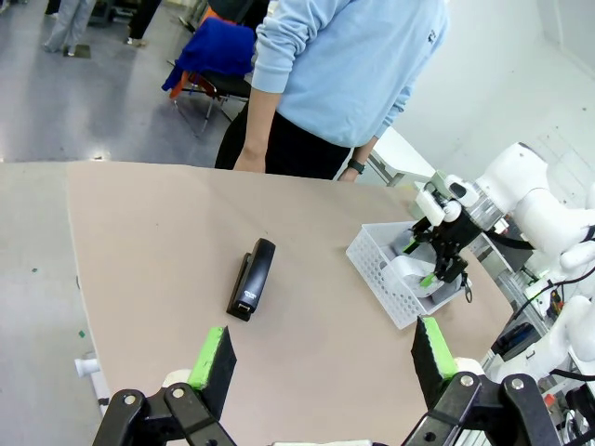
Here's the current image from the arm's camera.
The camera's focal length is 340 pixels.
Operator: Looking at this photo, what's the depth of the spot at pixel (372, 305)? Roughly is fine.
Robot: about 61 cm
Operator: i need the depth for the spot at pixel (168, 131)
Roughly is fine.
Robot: about 217 cm
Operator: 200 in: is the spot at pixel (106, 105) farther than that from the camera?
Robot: no
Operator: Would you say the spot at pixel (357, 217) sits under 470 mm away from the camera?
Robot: no
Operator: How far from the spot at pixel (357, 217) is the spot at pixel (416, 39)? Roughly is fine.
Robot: about 49 cm
